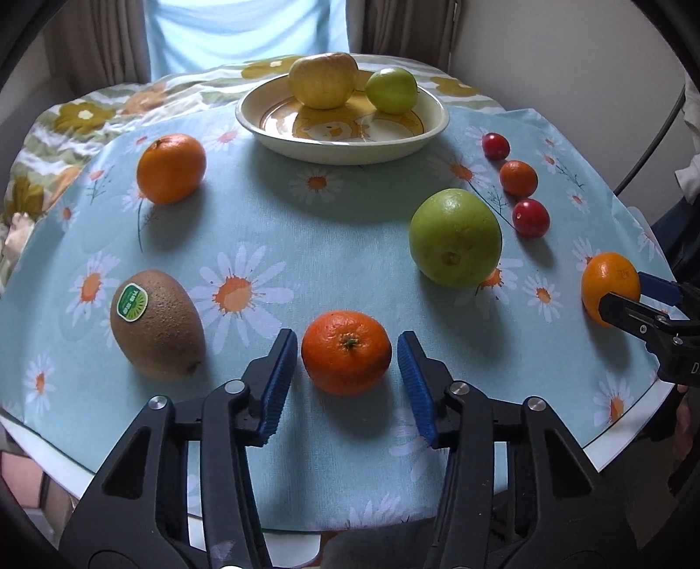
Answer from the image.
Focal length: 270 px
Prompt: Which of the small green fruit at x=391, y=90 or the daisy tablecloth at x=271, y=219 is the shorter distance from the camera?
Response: It looks like the daisy tablecloth is nearer.

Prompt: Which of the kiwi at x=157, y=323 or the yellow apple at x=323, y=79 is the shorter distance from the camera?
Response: It looks like the kiwi is nearer.

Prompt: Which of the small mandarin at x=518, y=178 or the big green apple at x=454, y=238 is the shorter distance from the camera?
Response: It looks like the big green apple is nearer.

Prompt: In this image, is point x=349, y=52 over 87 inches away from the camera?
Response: nope

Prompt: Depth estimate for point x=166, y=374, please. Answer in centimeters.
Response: Approximately 9.7 centimeters.

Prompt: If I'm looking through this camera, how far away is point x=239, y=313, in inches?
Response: Close to 5.4 inches.

